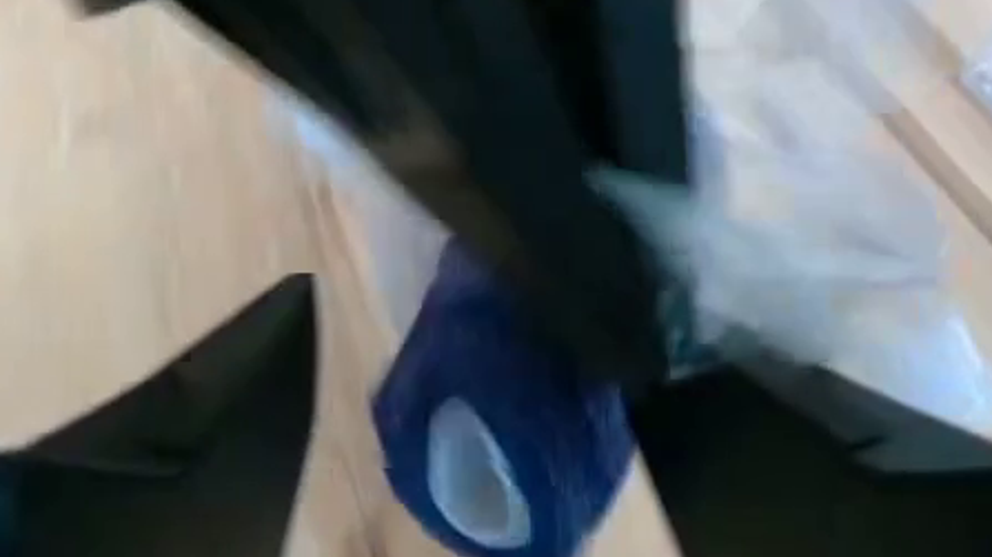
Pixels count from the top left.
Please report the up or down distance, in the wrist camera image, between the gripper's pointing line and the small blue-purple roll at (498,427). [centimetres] 0.5 cm down.
